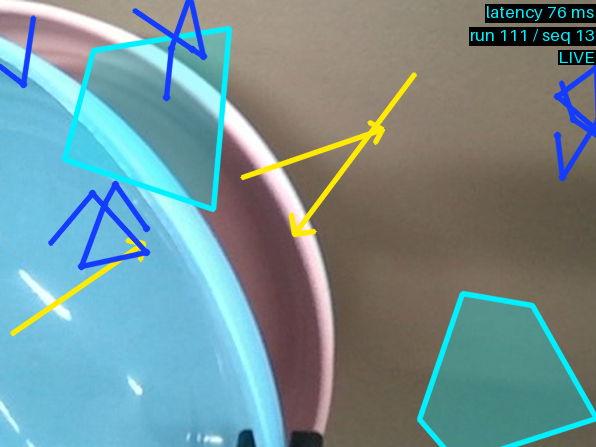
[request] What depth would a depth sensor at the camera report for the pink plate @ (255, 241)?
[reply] I'd estimate 21.9cm.
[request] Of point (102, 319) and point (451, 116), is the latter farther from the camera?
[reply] Yes.
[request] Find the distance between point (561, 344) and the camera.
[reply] Depth: 21.8cm.
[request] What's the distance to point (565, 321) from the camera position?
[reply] Around 21.6cm.
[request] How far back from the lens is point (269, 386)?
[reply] It's roughly 14.3cm from the lens.
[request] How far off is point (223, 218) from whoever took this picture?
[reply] Point (223, 218) sits about 21.9cm away.
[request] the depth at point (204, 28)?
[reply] It's about 22.0cm away.
